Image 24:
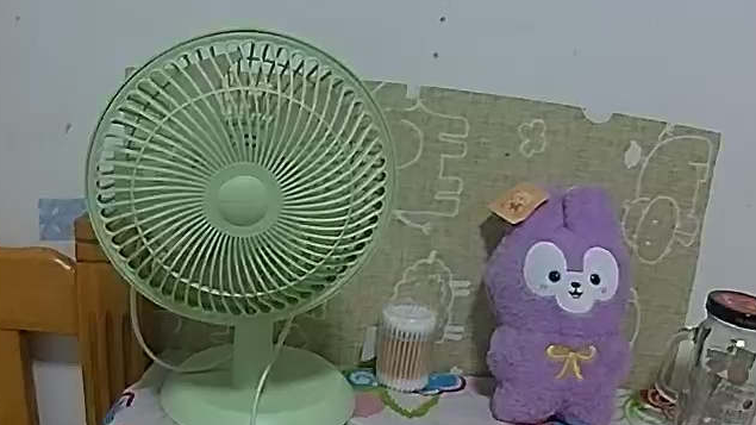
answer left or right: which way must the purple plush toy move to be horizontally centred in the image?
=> left
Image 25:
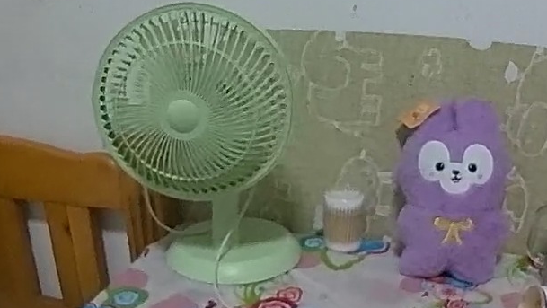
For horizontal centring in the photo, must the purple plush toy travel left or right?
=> left
